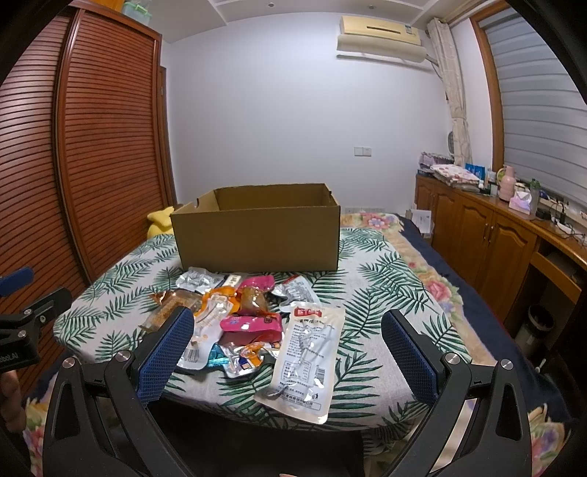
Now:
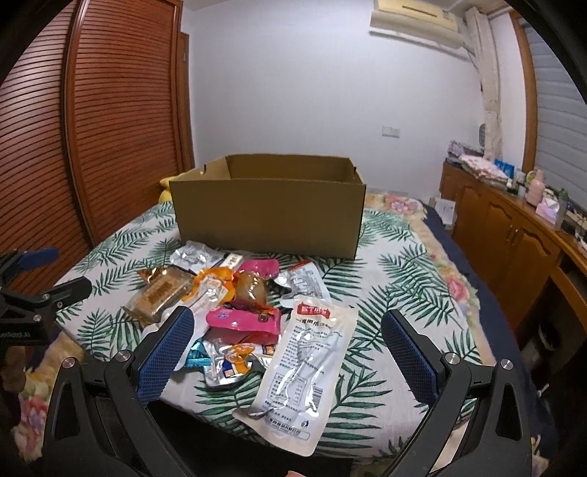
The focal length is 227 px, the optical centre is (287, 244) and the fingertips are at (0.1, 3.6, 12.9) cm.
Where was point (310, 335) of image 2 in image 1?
[308, 330]
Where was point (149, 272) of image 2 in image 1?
[160, 295]
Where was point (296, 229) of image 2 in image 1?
[284, 249]
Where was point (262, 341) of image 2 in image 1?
[269, 340]
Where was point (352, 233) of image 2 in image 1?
[332, 249]
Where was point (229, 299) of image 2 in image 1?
[236, 310]
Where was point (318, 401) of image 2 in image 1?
[323, 379]
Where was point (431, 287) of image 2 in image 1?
[407, 284]
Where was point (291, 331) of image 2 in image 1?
[291, 329]
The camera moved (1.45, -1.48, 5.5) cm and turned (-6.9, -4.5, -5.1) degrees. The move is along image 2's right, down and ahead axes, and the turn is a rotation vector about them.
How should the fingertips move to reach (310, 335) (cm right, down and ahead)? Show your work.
In image 1: (308, 330)
Lens distortion: small
With the camera's turn undone = (308, 330) rotated by (6.9, 4.5, 5.1) degrees = (319, 303)
Parallax in y = 303 - 335 = -32 px
Pixels from centre = 303 - 244 = 59 px
Depth = (focal length × move down - pixels from centre × move ahead) / parallax = (227 × (-1.48) - 59 × 5.5) / (-32) = (-335.96 - 324.5) / (-32) = -660.46 / (-32) = 20.6 cm
Right of the camera ≈ 2.3 cm
Down from the camera ≈ 8.9 cm
Offset = (right, down, depth) - fingertips = (2.3, 8.9, 20.6) - (0.1, 3.6, 12.9) = (2.2, 5.3, 7.7) cm
Would the fingertips close on that exact spot? no
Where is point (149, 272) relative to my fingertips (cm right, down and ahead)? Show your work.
In image 1: (160, 295)
Lens distortion: significant, but it mostly cancels in the depth
With the camera's turn undone = (160, 295) rotated by (6.9, 4.5, 5.1) degrees = (182, 255)
Parallax in x = 182 - 149 = 33 px
Pixels from centre = 182 - 287 = -105 px
Depth = (focal length × move right - pixels from centre × move ahead) / parallax = (227 × 1.45 - (-105) × 5.5) / 33 = (329.15 - (-577.5)) / 33 = 906.65 / 33 = 27.5 cm
Right of the camera ≈ -19.3 cm
Down from the camera ≈ 3.9 cm
Offset = (right, down, depth) - fingertips = (-19.3, 3.9, 27.5) - (0.1, 3.6, 12.9) = (-19.4, 0.3, 14.6) cm
Would the fingertips close on that exact spot? no
